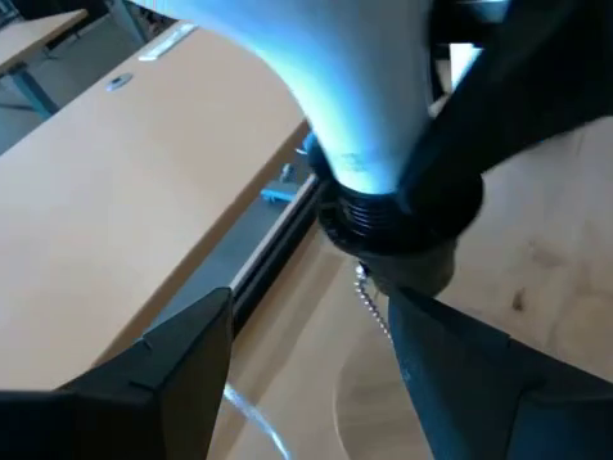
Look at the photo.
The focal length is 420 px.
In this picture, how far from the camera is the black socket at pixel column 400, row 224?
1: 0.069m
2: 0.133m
2: 0.133m
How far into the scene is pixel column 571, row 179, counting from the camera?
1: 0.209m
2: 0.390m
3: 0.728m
2: 0.390m
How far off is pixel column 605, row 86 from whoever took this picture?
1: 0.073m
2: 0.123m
2: 0.123m
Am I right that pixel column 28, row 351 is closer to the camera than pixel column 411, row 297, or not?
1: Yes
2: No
2: No
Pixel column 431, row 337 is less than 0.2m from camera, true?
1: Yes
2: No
1: Yes
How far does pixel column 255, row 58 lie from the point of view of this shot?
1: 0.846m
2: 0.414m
1: 0.846m
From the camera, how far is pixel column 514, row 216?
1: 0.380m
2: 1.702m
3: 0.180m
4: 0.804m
1: 0.380m
